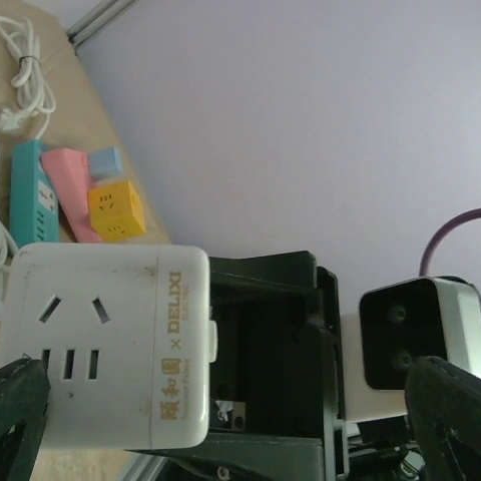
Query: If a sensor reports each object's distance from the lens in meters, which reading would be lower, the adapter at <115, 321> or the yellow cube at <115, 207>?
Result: The adapter.
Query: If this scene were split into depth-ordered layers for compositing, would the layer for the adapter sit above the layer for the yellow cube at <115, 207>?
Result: Yes.
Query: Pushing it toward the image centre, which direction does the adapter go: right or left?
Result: Right.
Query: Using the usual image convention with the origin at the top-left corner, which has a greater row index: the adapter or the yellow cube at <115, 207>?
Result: The adapter.
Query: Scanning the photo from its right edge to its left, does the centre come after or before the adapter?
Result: Before.
